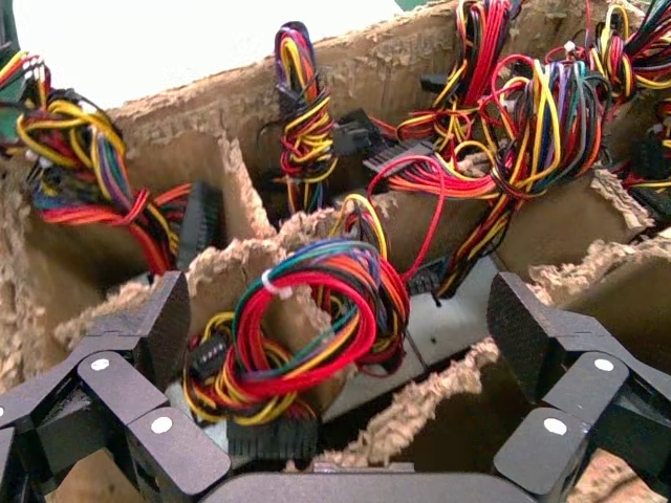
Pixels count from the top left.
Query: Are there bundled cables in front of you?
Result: Yes, there are several bundles of cables.
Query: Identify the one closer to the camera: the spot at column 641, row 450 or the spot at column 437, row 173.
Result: the spot at column 641, row 450
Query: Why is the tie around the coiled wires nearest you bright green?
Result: It's white, not green.
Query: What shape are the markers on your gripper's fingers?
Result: Round dots
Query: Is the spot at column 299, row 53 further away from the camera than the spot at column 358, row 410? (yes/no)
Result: no
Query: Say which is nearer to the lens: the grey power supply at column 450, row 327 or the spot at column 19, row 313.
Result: the spot at column 19, row 313
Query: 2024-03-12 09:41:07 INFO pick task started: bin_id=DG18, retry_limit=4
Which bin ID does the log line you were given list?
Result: DG18
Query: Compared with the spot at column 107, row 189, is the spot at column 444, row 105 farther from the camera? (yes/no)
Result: yes
